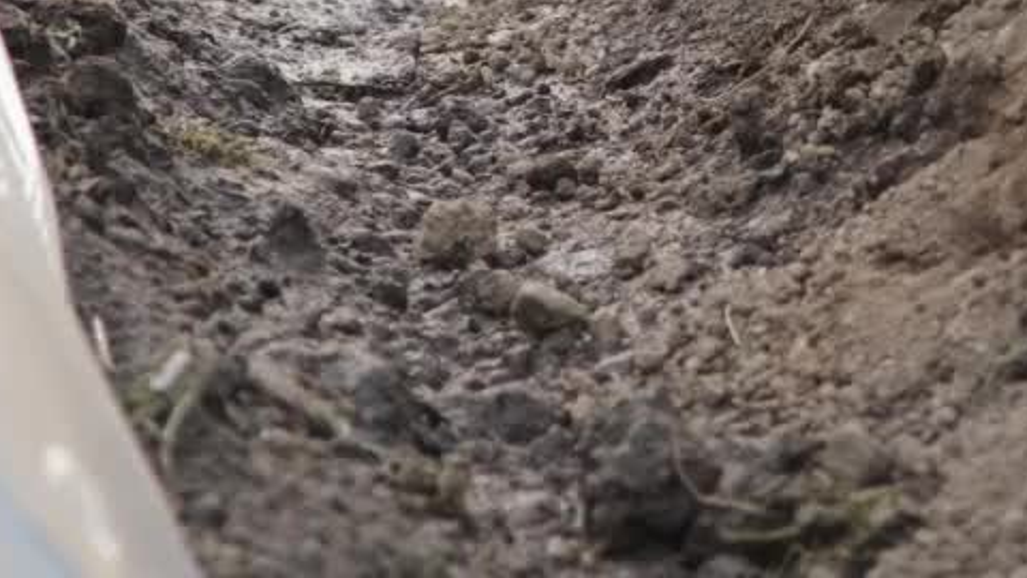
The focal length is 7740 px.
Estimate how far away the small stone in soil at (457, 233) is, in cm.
299.7
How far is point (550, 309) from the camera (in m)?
2.934
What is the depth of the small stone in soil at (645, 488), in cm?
278.6
